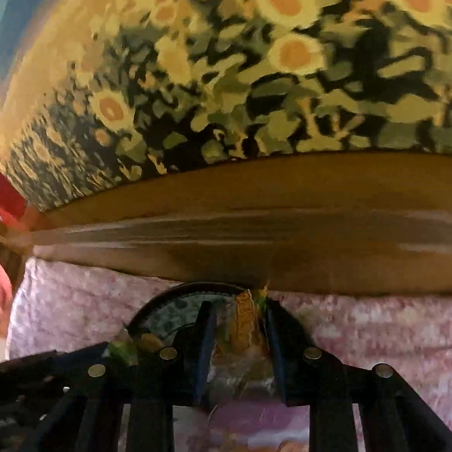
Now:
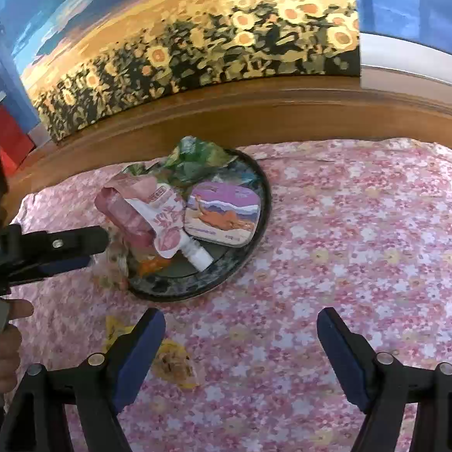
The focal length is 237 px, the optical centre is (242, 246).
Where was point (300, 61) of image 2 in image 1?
[427, 124]
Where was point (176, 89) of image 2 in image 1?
[162, 169]
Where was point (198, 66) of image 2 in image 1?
[192, 126]
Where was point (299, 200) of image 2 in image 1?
hidden
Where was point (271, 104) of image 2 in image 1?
[367, 252]
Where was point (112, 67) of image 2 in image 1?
[55, 133]
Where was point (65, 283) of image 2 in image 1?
hidden
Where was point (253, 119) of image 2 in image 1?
[321, 269]
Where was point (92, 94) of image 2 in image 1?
[49, 169]
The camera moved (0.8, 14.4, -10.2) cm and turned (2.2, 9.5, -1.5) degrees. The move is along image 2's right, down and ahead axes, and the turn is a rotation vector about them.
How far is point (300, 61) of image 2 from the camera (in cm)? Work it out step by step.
In image 1: (427, 124)
Lens distortion: too large to triangulate
Depth by eye ≈ 18.5 cm
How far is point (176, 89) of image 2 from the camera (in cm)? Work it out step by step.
In image 1: (162, 169)
Lens distortion: too large to triangulate
Depth by eye ≈ 23.2 cm
